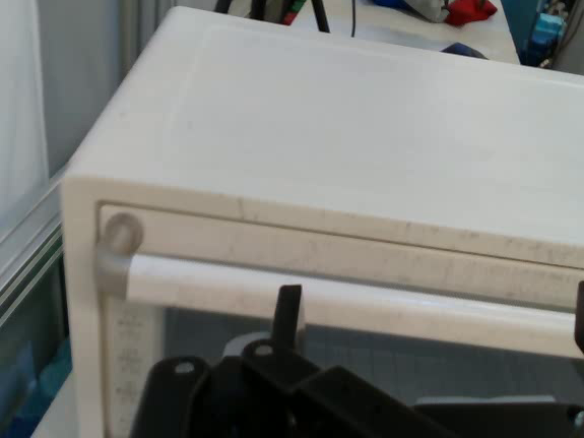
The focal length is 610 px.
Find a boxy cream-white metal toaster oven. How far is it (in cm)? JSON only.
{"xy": [386, 144], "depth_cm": 44.5}
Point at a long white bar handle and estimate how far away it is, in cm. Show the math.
Position in the image: (357, 301)
Endpoints: (97, 251), (575, 357)
Size in the image = √((575 - 97)² + (357 - 251)²) = 490 px
Physical size ≈ 27.1 cm
Distance from the camera = focal length × physical size / size in the image = 610 × 27.1 / 490 = 33.7 cm
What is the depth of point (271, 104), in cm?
46.7
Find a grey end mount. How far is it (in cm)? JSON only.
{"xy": [121, 245], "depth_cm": 33.8}
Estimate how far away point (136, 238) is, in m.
0.351
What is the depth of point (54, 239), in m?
0.793
